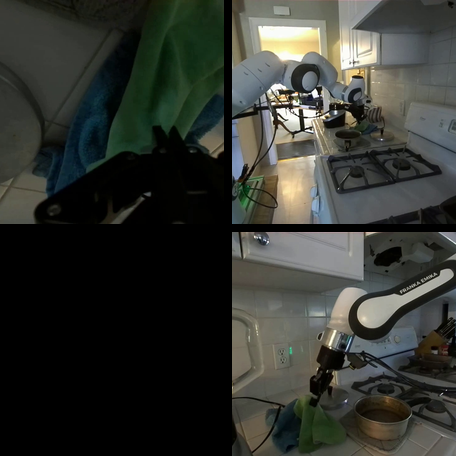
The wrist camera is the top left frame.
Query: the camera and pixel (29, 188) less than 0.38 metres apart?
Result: Yes.
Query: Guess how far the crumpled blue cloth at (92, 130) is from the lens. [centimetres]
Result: 21.8 centimetres.
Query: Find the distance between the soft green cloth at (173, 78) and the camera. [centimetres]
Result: 16.5 centimetres.
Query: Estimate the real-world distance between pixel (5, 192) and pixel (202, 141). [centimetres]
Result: 25.8 centimetres.
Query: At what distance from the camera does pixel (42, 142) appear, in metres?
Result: 0.227 metres.
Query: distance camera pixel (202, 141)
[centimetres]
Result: 29.9 centimetres.
